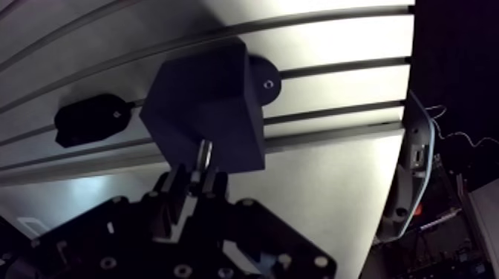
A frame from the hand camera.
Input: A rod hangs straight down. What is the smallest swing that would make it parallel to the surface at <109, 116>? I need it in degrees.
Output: 70
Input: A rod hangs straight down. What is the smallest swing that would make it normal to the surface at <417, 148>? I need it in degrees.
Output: 24
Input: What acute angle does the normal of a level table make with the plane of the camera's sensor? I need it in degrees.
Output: 48
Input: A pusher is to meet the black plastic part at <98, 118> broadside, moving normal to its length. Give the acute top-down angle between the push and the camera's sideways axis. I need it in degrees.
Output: 77
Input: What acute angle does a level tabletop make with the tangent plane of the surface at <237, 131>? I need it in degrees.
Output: 2
